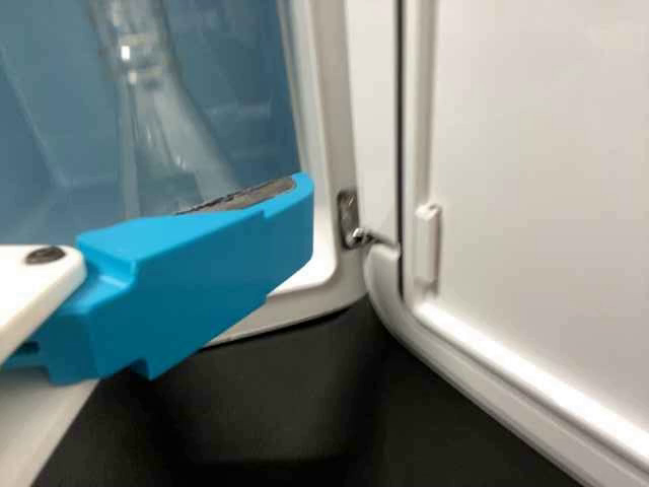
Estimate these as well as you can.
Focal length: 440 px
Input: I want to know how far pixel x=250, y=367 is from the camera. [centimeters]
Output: 22.8 centimeters
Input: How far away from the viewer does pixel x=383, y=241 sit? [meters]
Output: 0.204 meters
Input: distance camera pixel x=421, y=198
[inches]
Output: 6.8 inches
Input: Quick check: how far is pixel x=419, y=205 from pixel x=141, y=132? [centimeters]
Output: 14.4 centimeters
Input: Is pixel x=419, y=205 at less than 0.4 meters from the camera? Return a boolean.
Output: true
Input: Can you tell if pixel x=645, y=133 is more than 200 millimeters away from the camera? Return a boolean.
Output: false
